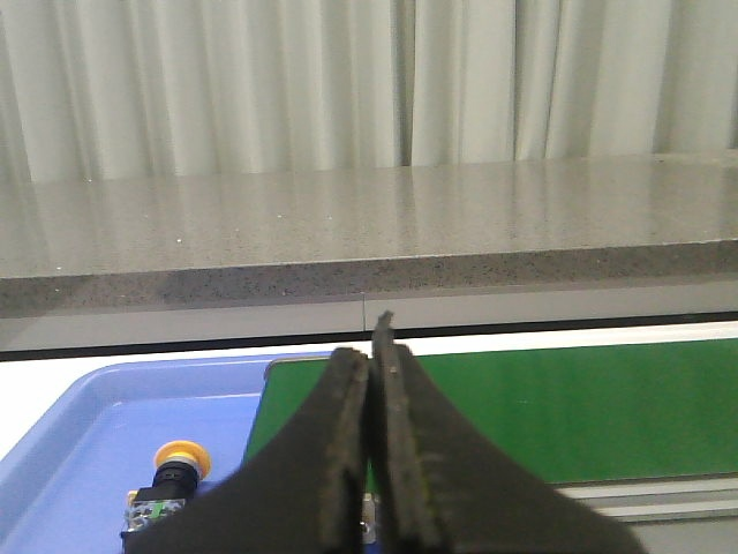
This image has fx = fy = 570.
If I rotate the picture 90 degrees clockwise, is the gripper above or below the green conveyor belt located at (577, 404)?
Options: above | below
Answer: above
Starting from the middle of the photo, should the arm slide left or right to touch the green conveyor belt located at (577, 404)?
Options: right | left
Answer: right
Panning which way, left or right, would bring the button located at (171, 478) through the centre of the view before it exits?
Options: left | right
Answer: left
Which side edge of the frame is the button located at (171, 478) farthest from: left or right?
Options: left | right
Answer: right
